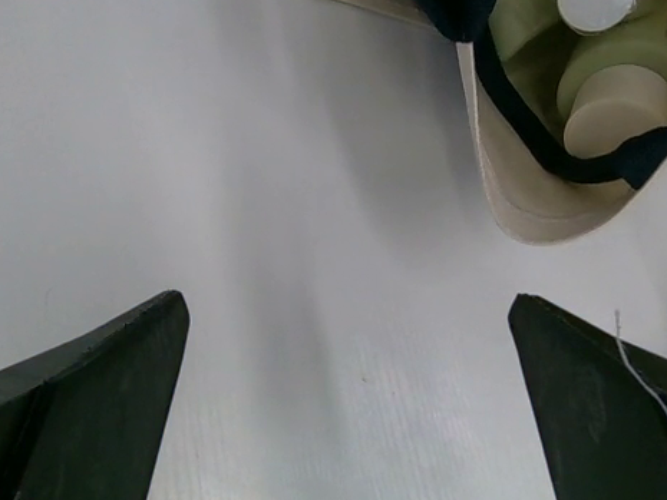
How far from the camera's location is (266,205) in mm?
338

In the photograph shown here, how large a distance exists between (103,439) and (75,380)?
1.6cm

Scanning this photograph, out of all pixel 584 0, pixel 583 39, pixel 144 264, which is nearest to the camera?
pixel 584 0

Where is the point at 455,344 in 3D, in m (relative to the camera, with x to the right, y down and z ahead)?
(0.072, 0.056, 0.328)

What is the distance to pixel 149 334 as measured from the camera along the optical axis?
124 mm

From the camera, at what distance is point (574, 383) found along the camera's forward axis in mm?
110

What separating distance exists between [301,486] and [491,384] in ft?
0.40

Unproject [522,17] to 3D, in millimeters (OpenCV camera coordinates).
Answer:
(104, -128, 299)

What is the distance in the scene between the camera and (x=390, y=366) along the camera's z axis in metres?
0.32

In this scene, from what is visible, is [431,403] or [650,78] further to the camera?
[431,403]

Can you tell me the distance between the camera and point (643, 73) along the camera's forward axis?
0.25 metres

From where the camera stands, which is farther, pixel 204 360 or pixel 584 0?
pixel 204 360

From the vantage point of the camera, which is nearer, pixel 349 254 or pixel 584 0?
pixel 584 0

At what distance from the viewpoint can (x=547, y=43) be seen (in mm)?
317

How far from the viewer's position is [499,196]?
230 mm

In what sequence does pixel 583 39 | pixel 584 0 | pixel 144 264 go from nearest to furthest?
pixel 584 0 → pixel 583 39 → pixel 144 264

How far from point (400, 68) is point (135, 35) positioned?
0.559ft

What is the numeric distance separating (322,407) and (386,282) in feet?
0.26

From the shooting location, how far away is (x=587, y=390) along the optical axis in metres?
0.10

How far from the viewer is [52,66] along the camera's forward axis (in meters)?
0.35

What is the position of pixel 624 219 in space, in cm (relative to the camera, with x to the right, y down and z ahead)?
(19.0, -2.0, 35.3)

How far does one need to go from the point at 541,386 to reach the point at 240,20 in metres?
0.31

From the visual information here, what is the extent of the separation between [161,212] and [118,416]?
237 mm
